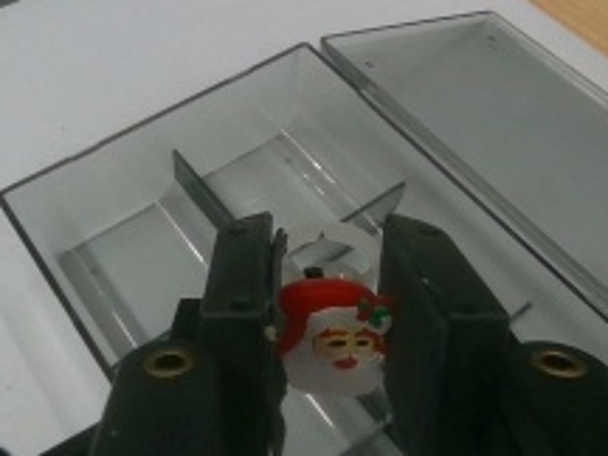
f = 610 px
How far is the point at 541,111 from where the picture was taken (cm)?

about 28.2 cm

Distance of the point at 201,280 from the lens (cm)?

about 21.9 cm

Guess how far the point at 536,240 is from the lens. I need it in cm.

about 19.1 cm

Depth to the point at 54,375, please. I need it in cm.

about 19.8 cm

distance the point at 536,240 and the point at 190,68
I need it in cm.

about 17.1 cm

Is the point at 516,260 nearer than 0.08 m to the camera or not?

no

